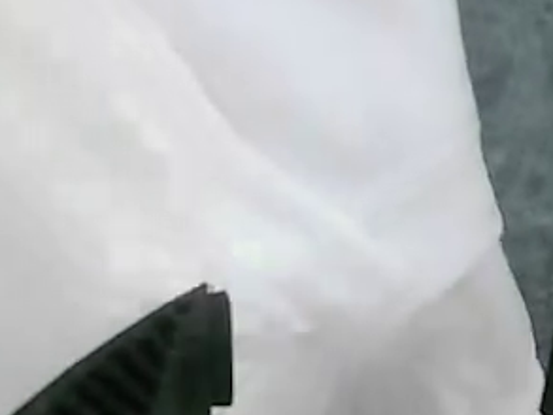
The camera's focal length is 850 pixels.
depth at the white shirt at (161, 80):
16 cm.
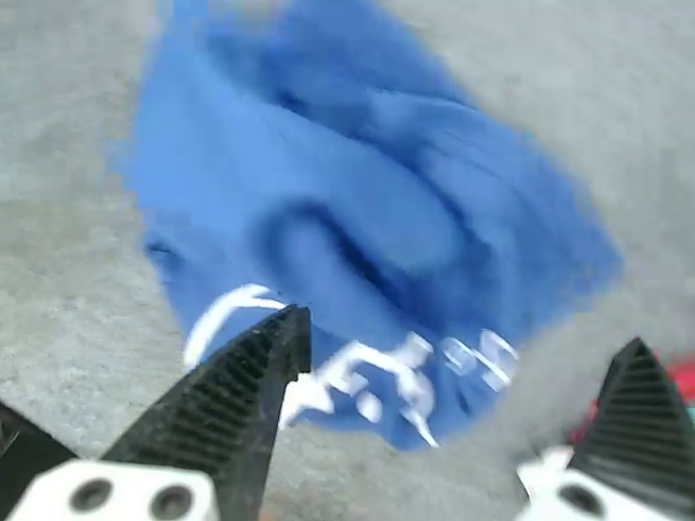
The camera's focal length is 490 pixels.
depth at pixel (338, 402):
25 cm.
